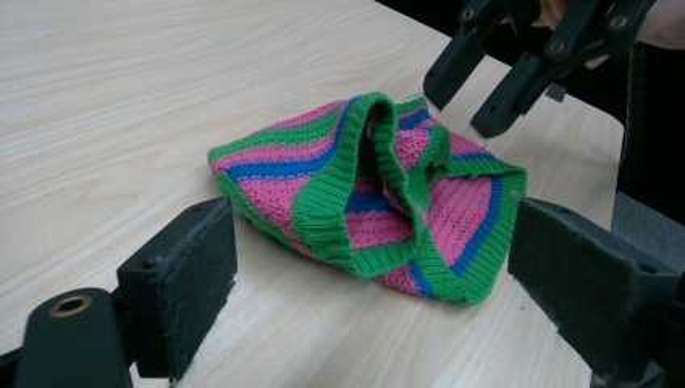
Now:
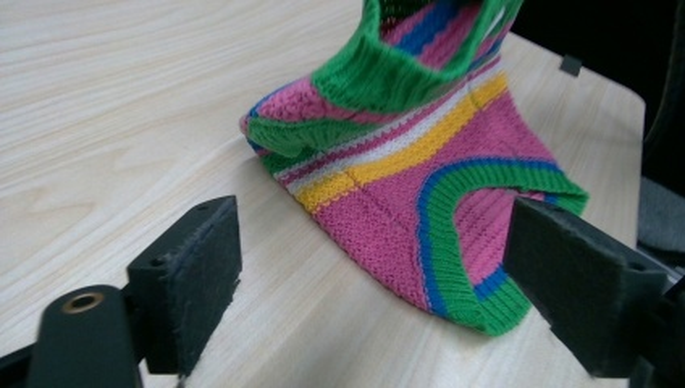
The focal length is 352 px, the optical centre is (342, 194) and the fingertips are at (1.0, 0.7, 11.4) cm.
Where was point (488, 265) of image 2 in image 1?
[457, 248]
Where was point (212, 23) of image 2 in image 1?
[234, 49]
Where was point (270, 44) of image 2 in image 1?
[285, 67]
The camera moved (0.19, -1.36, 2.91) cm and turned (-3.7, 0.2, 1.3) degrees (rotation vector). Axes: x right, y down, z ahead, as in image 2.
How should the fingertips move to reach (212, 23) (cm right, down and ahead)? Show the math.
Match in image 1: (234, 49)
Lens distortion: small
Corrected for the turn = (234, 49) rotated by (3.7, -0.2, -1.3) degrees = (226, 24)
Disparity in x = 226 - 212 = 14 px
Pixels from centre = 226 - 342 = -116 px
Depth = (focal length * move right - pixels from centre * move ahead) / disparity = (352 * 0.19 - (-116) * 2.91) / 14 = (66.88 - (-337.56)) / 14 = 404.44 / 14 = 28.9 cm
Right of the camera: about -10.8 cm
Down from the camera: about -14.2 cm
From the fingertips = (right, down, depth) - fingertips = (-10.8, -14.2, 28.9) - (1.0, 0.7, 11.4) = (-11.8, -14.9, 17.5) cm
Would closing now pinch that exact spot? no
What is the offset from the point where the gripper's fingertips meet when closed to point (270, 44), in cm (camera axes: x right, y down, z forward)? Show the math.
Match in image 1: (285, 67)
Lens distortion: small
Corrected for the turn = (285, 67) rotated by (3.7, -0.2, -1.3) degrees = (279, 42)
Disparity in x = 279 - 270 = 9 px, too small to triangulate
Depth: about 28.1 cm
Right of the camera = (x - centre x) * depth / focal length = (270 - 342) * 28.1 / 352 = -5.7 cm
Down from the camera = (y - centre y) * depth / focal length = (44 - 194) * 28.1 / 352 = -12.0 cm
From the fingertips = (right, down, depth) - fingertips = (-5.7, -12.0, 28.1) - (1.0, 0.7, 11.4) = (-6.7, -12.7, 16.7) cm
Would closing now pinch that exact spot? no
